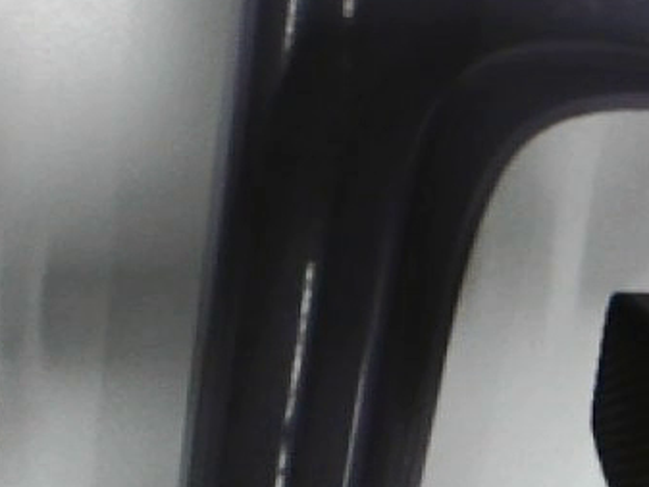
Estimate, in the real 3D scene, the distance from the spot at 153,181 to the spot at 162,102. Answer: 0.013 metres
Depth to the point near 318,272, please. Answer: 0.156 metres
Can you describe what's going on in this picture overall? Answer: A glossy, dark, handle-like shape runs down the middle and curves off to the upper right, leaving an opening with a rounded corner. Behind it is a blurry, pale grey surface with soft reflections. A dark ridged piece, probably a gripper finger, pokes in at the right edge.
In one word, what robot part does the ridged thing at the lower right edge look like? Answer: Gripper
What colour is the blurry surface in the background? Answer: The background surface is light grey.
Straight-line distance, the spot at 62,285 to the point near 318,272? Answer: 0.041 metres
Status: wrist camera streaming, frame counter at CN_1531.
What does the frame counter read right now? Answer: It reads CN_1531.
So how far away from us is the spot at 334,308 in this picture? Answer: 0.160 metres
